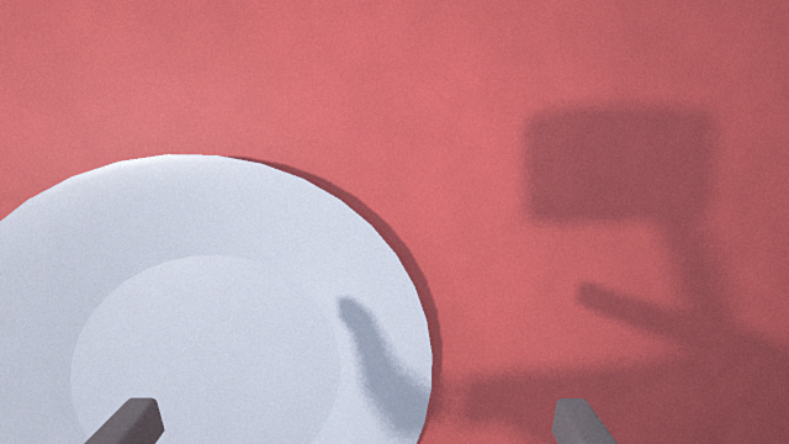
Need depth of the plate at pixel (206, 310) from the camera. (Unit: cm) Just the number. 17.1
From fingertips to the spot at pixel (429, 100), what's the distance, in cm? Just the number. 14.6
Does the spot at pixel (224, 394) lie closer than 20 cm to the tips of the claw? yes
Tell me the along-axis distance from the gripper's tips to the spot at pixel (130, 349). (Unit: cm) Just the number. 7.3
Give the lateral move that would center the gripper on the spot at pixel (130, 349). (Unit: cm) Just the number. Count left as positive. 11.3
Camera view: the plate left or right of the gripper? left
